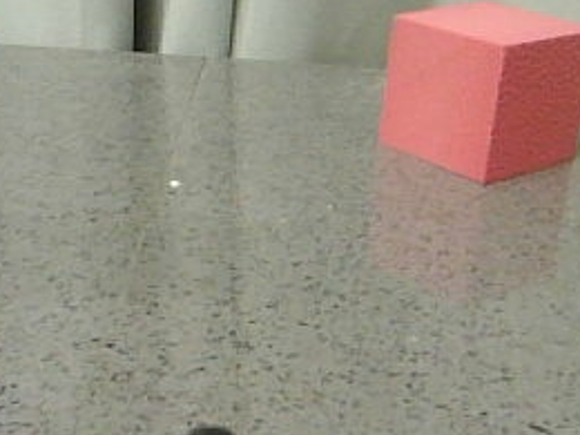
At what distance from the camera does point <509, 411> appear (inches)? 12.3 inches.
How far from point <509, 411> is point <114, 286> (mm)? 131 millimeters.
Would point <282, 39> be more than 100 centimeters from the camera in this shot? No.
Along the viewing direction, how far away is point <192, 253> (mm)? 387 millimeters.
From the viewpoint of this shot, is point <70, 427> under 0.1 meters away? No.
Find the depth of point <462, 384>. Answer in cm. 32.2 centimeters.
